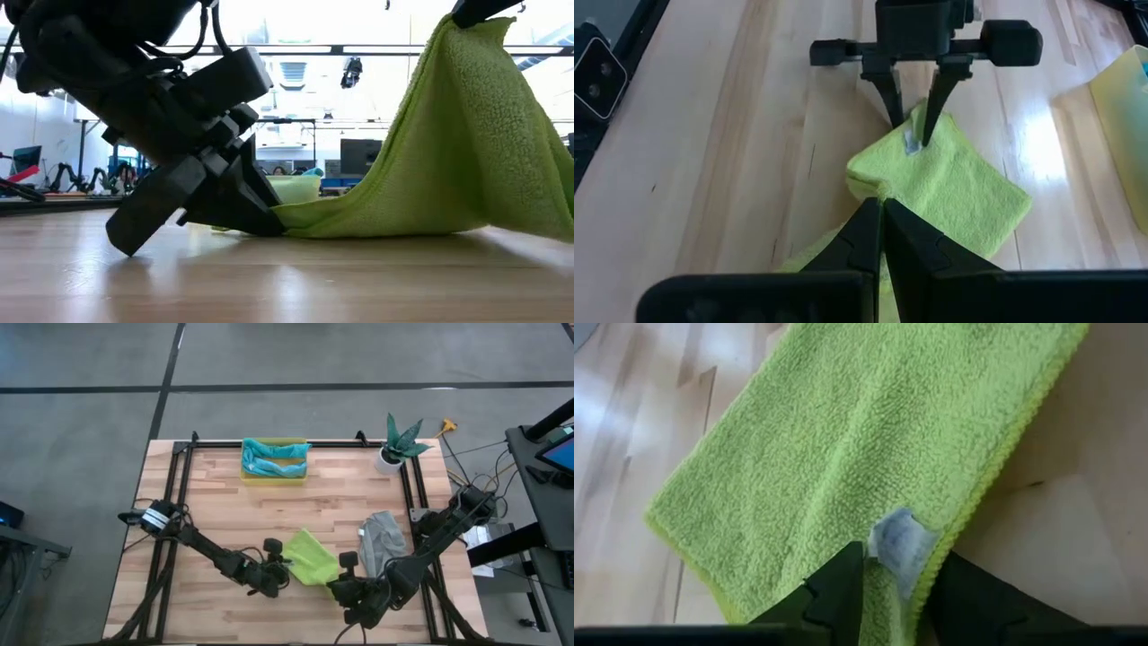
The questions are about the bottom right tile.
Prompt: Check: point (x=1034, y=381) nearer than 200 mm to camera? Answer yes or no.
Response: yes

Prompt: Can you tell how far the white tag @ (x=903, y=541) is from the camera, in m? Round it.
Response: Depth: 0.10 m.

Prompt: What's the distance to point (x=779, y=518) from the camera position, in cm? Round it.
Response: Looks like 14 cm.

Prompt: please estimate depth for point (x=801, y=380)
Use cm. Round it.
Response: It's 16 cm away.

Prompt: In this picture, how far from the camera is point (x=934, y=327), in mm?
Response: That's 127 mm.

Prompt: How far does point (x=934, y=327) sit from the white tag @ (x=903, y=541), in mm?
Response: Straight line: 81 mm.

